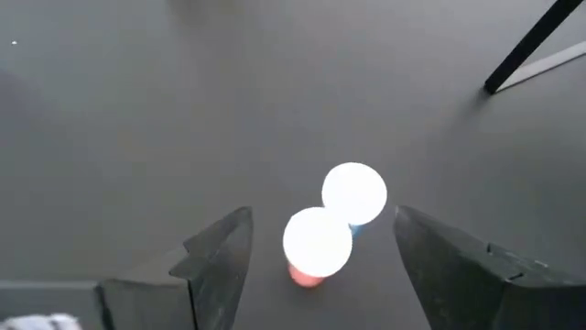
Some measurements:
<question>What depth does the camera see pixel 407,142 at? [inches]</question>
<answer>~8.5 in</answer>
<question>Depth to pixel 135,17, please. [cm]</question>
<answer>~26.6 cm</answer>
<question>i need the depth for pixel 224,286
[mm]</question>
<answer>~76 mm</answer>
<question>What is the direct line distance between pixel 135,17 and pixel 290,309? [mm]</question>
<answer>~276 mm</answer>
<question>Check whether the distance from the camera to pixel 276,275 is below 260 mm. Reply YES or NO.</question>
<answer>YES</answer>
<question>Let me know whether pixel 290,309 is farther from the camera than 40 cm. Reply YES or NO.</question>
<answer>NO</answer>
